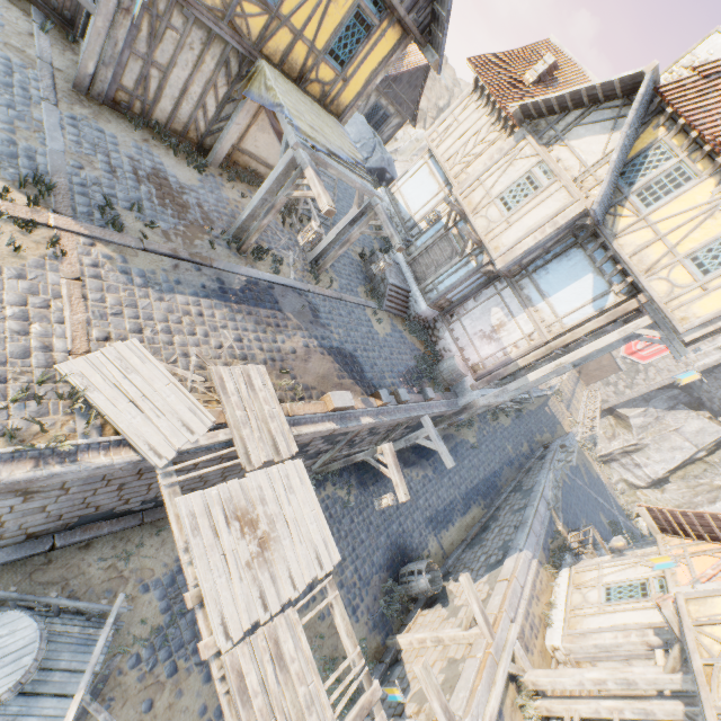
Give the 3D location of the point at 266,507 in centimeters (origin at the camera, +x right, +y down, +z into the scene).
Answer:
(-158, 247, 606)

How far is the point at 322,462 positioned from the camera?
11.0 metres

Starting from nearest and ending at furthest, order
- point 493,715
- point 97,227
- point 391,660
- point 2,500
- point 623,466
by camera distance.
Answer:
point 2,500 → point 97,227 → point 493,715 → point 391,660 → point 623,466

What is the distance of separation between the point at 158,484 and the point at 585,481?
77.3 feet

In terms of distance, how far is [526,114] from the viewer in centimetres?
1245

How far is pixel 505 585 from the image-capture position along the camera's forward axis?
10.4 meters

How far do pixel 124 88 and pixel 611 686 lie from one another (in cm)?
1710

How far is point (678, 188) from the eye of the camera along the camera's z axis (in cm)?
1011

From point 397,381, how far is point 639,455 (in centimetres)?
3958

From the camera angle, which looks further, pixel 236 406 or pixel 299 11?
pixel 299 11

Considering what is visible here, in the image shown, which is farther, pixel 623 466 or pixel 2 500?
pixel 623 466

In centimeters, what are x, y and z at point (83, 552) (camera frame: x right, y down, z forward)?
(-528, 367, 688)

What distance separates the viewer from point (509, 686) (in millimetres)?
8438

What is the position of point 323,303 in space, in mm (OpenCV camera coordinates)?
(-1123, -1745, 11055)

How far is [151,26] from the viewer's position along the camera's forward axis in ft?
25.1

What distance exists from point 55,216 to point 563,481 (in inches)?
874

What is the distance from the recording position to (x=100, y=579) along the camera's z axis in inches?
270

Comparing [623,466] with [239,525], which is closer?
[239,525]

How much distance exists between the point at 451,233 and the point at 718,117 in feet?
25.3

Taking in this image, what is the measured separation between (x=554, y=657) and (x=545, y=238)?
12507 mm

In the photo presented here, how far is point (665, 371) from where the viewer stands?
37625 millimetres

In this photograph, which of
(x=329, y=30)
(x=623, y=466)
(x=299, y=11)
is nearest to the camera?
(x=299, y=11)

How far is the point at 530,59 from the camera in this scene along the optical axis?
15008mm
